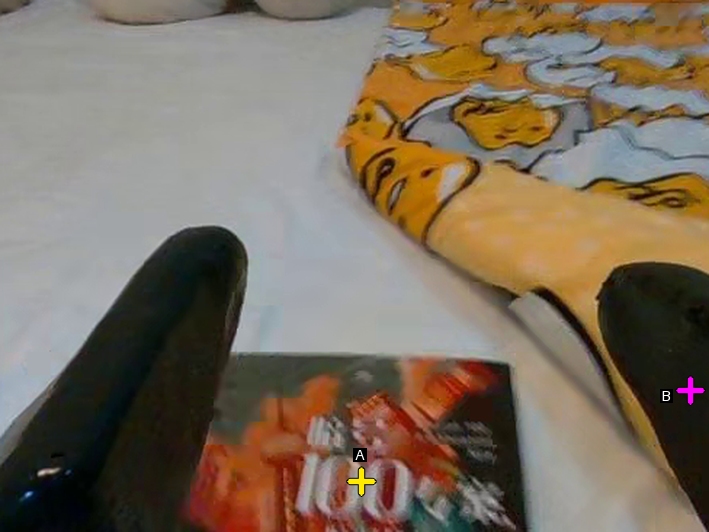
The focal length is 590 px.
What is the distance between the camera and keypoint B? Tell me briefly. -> 7.9 cm.
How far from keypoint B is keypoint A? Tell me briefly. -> 17.0 cm
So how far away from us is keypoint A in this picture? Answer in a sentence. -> It's about 23.0 cm away.
